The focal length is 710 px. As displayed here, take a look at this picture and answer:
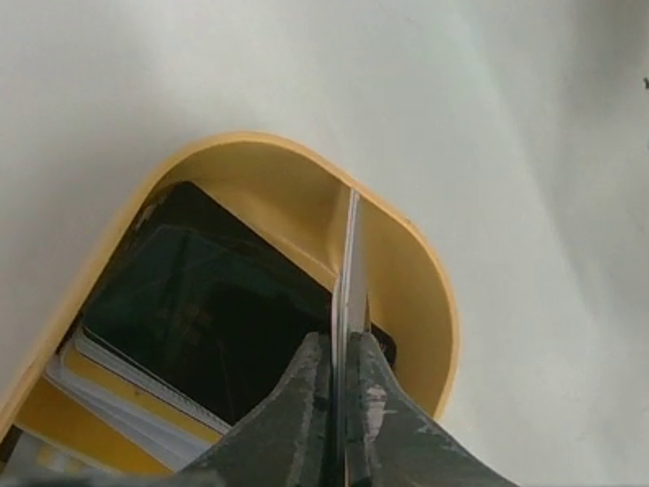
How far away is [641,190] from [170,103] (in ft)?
0.725

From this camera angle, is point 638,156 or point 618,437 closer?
point 618,437

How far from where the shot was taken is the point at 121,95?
21.5cm

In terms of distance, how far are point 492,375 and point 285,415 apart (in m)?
0.180

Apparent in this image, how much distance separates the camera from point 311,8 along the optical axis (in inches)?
9.98

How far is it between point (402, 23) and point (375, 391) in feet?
0.650

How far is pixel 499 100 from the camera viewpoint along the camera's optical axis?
0.290 m

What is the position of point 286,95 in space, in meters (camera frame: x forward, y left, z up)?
(0.242, 0.013, 0.050)

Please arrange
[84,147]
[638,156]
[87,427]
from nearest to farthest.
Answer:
[87,427] → [84,147] → [638,156]

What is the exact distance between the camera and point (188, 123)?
0.223 m

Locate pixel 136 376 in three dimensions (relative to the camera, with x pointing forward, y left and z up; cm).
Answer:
(17.9, 4.7, -3.4)

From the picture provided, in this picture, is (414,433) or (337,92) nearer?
(414,433)

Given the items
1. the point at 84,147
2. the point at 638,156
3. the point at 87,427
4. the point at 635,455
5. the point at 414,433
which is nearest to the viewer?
the point at 414,433

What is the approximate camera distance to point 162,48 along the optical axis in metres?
0.223

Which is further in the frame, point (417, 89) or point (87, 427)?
point (417, 89)

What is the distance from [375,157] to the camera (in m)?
0.255

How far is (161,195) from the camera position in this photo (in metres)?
0.194

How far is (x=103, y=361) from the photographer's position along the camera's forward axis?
17.6 cm

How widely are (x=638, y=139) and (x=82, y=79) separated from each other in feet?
0.819

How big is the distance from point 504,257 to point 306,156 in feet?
0.373

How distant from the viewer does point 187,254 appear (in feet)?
0.640

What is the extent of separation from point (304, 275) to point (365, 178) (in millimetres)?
54

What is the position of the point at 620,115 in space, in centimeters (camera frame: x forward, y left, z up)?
(32.7, -13.9, 6.0)
